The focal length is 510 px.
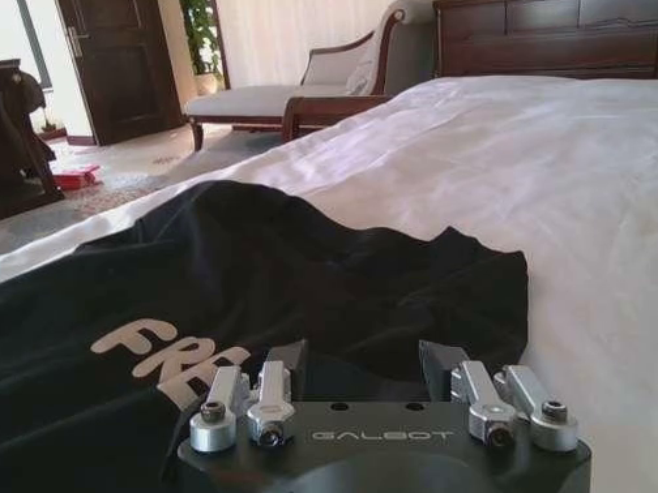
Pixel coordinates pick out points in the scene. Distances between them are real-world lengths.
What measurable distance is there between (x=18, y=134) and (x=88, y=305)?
10.542 ft

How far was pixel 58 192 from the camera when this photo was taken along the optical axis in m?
3.09

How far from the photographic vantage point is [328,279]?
15.73 inches

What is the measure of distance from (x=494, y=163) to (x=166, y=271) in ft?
1.45

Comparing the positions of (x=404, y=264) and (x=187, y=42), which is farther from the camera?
(x=187, y=42)

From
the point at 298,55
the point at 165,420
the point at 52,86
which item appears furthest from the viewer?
the point at 52,86

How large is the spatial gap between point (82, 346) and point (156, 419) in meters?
0.09

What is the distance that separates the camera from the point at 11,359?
328mm

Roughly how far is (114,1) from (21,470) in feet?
16.51

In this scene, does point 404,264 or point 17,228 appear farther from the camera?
point 17,228

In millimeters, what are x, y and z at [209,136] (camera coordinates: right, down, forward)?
(-984, -913, 4230)

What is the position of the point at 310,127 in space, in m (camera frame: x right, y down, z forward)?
(-0.066, -0.424, 1.812)

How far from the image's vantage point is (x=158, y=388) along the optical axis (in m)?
0.30

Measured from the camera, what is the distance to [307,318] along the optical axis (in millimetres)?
355

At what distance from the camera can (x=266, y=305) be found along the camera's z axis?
1.220ft

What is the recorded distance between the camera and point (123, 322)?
35.8cm

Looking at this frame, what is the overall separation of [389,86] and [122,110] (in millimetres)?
2805

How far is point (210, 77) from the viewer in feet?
17.46

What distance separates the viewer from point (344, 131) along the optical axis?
0.99 meters

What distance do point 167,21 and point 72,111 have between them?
48.93 inches

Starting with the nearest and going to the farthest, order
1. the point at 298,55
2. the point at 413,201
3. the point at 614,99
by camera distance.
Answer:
the point at 413,201 → the point at 614,99 → the point at 298,55

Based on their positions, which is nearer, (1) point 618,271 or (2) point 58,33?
(1) point 618,271

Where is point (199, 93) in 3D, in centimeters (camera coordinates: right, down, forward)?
(-132.6, -157.2, 522.9)
